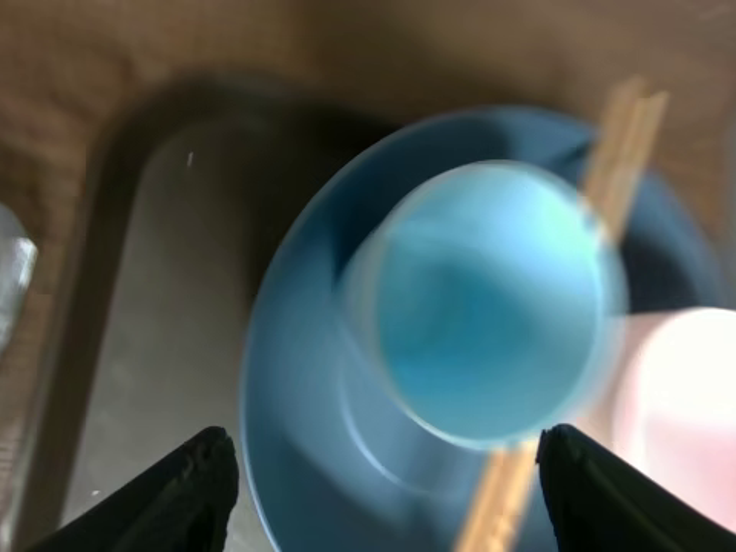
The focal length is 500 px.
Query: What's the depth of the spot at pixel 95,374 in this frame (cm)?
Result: 18.3 cm from the camera.
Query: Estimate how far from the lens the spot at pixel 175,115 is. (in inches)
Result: Its depth is about 7.6 in.
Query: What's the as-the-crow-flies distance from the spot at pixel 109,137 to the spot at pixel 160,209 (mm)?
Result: It comes to 31 mm.
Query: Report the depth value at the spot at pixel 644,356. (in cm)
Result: Looks like 15.0 cm.
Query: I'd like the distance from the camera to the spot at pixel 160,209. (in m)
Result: I'd estimate 0.191 m.
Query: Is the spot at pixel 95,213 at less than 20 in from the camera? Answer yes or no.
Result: yes
